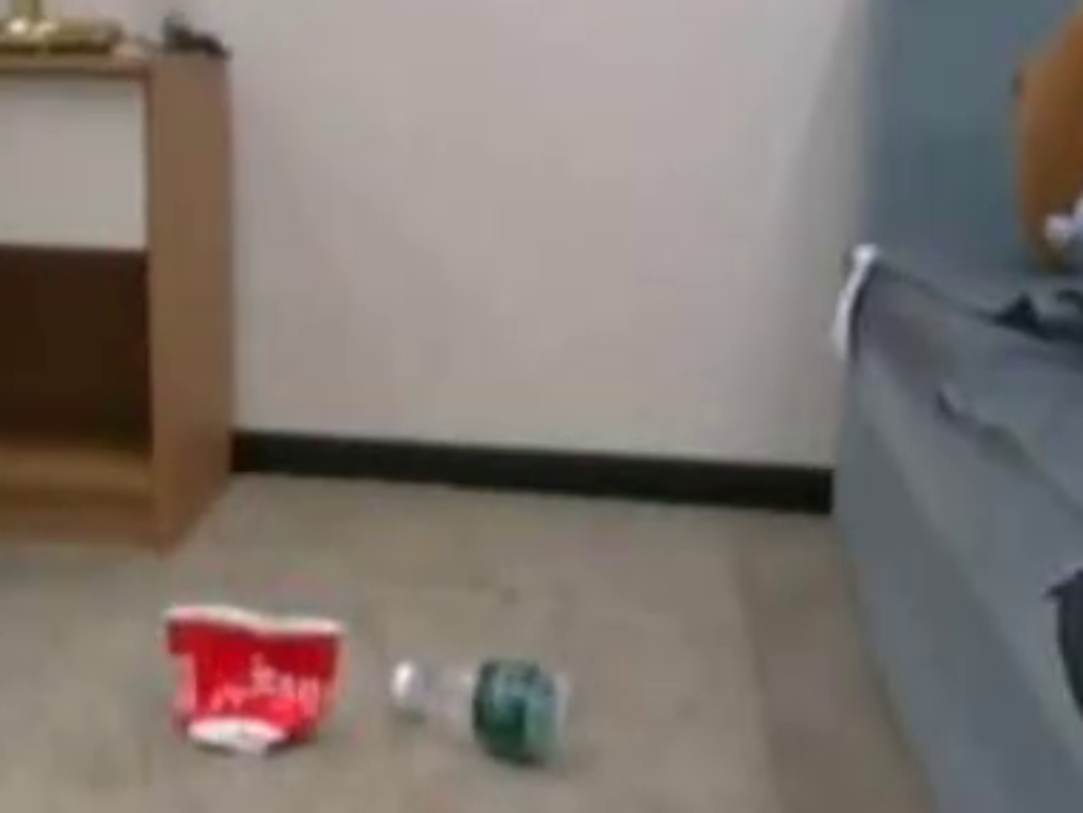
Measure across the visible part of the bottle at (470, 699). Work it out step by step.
Real size ≈ 16.7 cm
Edge pixels: (391, 680), (564, 723)
Apparent size = √((564 - 391)² + (723 - 680)²) = 178 px
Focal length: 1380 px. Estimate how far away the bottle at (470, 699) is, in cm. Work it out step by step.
Distance from the camera = focal length × real size / apparent size = 1380 × 16.7 / 178 = 129.5 cm
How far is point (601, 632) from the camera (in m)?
1.458
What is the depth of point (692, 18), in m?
1.744
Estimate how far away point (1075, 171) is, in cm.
124.4
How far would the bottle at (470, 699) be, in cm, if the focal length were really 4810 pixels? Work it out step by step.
Distance from the camera = focal length × real size / apparent size = 4810 × 16.7 / 178 = 451.3 cm
